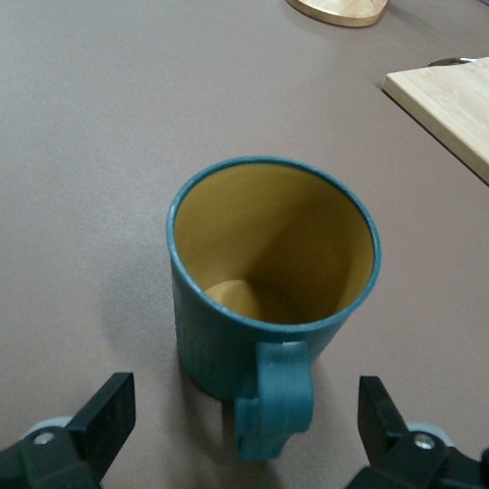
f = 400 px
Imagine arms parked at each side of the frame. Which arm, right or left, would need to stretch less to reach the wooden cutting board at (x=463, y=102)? right
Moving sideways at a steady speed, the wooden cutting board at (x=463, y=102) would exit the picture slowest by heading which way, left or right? left
